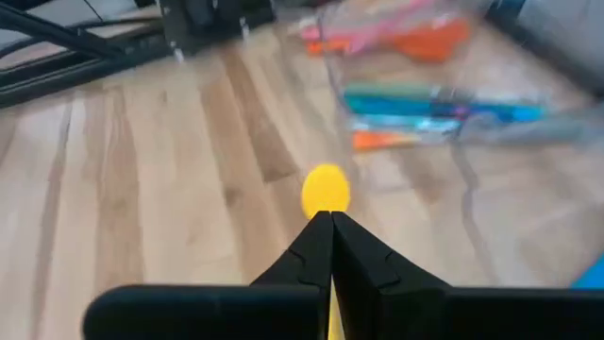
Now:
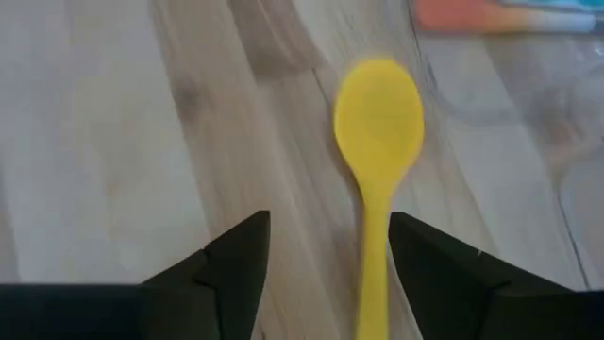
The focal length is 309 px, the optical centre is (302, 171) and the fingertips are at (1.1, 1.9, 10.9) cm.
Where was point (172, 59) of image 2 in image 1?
[223, 175]
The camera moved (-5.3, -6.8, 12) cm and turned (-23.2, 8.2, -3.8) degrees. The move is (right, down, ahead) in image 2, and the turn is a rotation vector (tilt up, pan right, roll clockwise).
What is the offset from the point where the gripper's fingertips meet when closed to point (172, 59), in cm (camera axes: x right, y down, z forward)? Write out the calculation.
In image 1: (223, 175)
Lens distortion: small
With the camera's turn undone = (223, 175) rotated by (23.2, -8.2, 3.8) degrees = (168, 32)
Shift in y = 32 - 59 = -27 px
Pixels from centre = 32 - 171 = -139 px
Depth = (focal length * move down - pixels from centre * move ahead) / shift = (309 * (-6.8) - (-139) * 12) / (-27) = (-2101.2 - (-1668)) / (-27) = -433.2 / (-27) = 16.0 cm
Right of the camera = (x - centre x) * depth / focal length = (172 - 302) * 16.0 / 309 = -6.7 cm
Down from the camera = (y - centre y) * depth / focal length = (59 - 171) * 16.0 / 309 = -5.8 cm
Offset = (right, down, depth) - fingertips = (-6.7, -5.8, 16.0) - (1.1, 1.9, 10.9) = (-7.8, -7.7, 5.1) cm
Would the fingertips close on that exact spot? no
